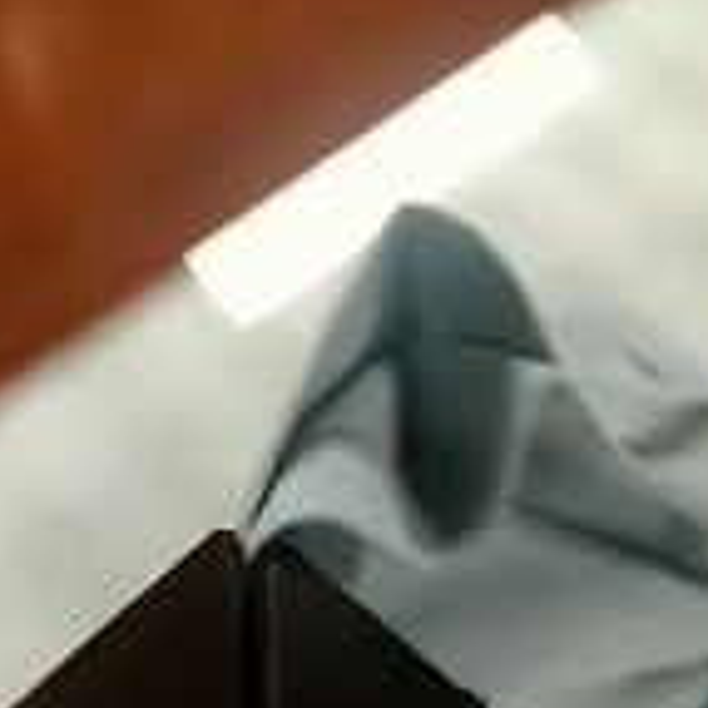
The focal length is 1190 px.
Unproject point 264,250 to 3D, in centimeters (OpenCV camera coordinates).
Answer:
(-5.1, -5.9, 67.7)

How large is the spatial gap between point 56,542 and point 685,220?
38.8 centimetres

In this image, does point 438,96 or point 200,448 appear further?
point 438,96

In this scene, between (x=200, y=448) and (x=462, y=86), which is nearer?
(x=200, y=448)

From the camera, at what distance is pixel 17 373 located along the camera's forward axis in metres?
0.639

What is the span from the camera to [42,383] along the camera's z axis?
63.6cm

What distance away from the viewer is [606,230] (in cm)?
68.2

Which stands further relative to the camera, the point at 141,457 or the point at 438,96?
the point at 438,96

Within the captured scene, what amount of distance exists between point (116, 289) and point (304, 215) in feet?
0.382

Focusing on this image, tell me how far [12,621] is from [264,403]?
170 mm

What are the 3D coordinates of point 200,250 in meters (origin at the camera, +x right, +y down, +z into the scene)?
(-0.088, -0.060, 0.684)

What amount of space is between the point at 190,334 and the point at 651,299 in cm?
25.1

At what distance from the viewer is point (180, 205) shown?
687mm

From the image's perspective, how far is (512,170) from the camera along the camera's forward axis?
70.2 cm

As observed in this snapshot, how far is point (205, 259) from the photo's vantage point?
0.679 m

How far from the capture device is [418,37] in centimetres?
74.1

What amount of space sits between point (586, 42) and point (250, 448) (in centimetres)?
34.2

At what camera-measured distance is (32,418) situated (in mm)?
624

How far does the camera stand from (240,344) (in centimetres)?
64.5

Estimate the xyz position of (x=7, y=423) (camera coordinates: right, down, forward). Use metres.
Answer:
(-0.185, 0.037, 0.623)

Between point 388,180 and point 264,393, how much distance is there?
15.4cm
